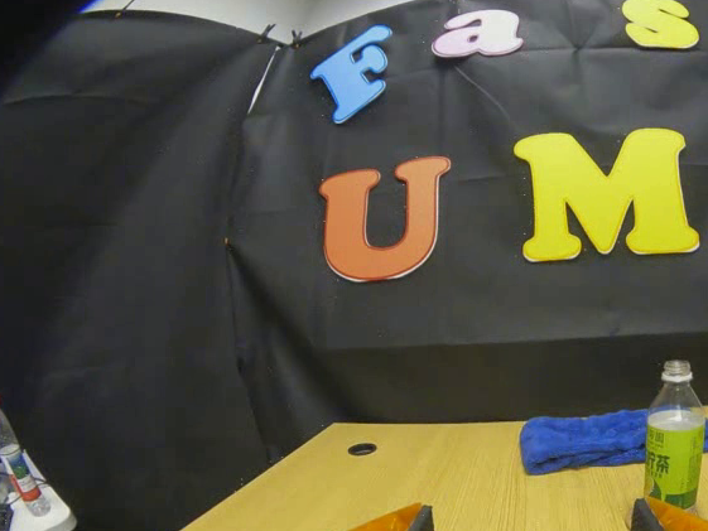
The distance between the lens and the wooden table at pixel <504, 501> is 0.39 metres.
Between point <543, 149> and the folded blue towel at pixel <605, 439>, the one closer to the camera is the folded blue towel at pixel <605, 439>.
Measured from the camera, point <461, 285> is 0.75 metres away.
